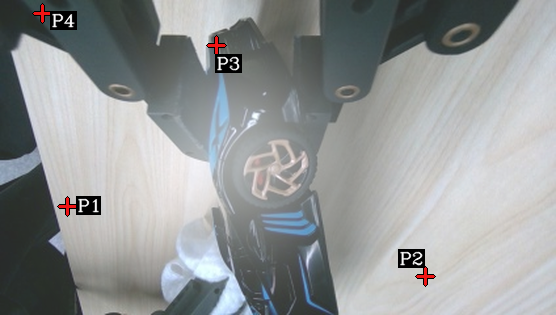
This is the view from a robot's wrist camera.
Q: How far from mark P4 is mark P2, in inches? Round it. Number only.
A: 7
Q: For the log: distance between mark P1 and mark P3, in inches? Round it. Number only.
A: 8
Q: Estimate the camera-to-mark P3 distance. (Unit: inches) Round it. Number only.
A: 3
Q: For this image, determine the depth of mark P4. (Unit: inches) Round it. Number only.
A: 2
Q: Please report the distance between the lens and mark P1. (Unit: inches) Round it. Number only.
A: 8
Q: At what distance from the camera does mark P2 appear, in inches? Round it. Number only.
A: 6
